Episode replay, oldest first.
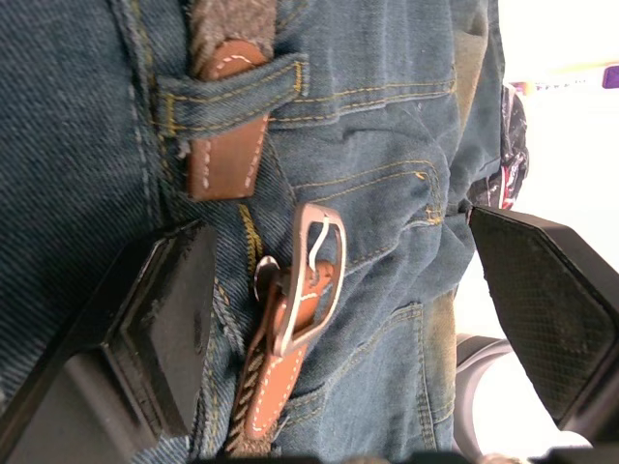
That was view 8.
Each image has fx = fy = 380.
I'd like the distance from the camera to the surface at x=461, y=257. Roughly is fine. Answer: Around 255 millimeters
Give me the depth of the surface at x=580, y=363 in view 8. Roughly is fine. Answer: Around 63 millimeters
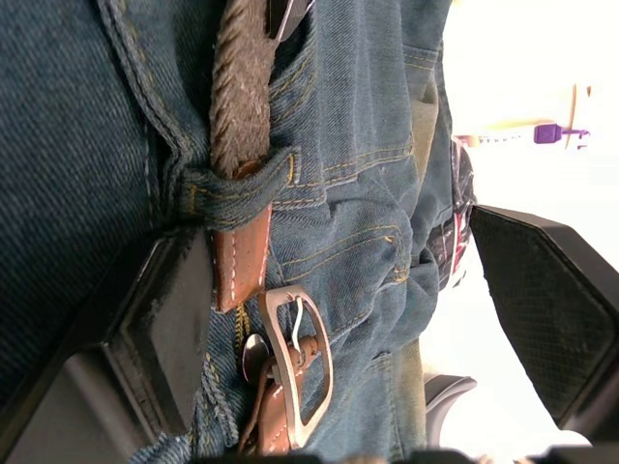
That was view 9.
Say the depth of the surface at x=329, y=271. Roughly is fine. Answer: Around 169 millimeters
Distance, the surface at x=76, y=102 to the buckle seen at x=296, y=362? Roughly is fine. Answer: Around 95 millimeters
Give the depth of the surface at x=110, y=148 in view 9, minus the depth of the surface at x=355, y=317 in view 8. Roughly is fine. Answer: -82 millimeters
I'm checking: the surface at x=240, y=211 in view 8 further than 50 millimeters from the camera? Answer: Yep
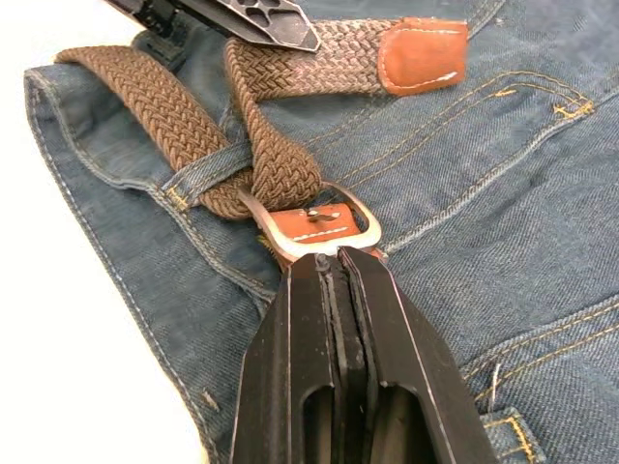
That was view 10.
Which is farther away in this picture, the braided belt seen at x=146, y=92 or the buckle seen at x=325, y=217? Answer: The braided belt
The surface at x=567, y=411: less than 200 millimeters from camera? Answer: Yep
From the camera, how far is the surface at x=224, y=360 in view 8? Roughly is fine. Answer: Around 104 millimeters
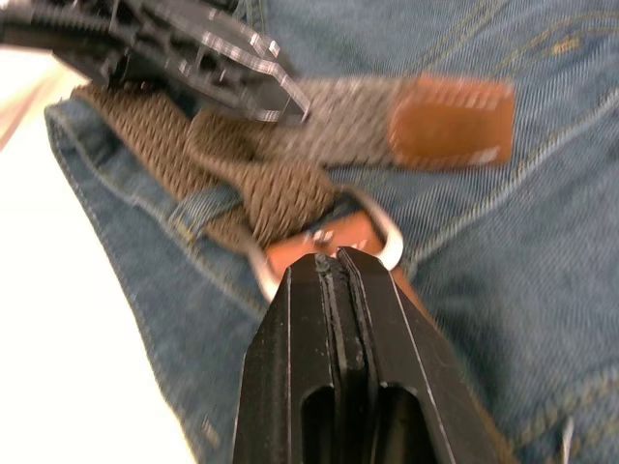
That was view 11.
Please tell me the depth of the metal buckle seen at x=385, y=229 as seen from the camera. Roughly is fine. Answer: Around 105 millimeters
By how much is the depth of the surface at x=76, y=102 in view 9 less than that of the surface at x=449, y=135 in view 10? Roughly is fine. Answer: 68 millimeters
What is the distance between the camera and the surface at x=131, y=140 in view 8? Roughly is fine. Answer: Around 85 millimeters
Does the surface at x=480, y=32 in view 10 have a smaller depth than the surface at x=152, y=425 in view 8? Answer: Nope
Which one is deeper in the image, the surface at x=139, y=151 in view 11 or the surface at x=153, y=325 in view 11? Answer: The surface at x=139, y=151 in view 11
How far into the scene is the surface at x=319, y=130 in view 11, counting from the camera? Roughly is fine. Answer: Around 128 millimeters
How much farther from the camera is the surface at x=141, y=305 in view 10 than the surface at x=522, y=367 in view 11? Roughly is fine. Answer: 25 millimeters
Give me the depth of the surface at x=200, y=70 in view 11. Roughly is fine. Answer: Around 122 millimeters
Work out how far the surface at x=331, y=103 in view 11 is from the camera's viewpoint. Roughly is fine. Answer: Around 125 millimeters
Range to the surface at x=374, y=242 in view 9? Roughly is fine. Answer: Around 204 millimeters
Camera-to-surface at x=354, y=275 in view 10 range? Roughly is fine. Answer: Around 75 millimeters
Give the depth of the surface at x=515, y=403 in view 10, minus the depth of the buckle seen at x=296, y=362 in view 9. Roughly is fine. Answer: -40 millimeters
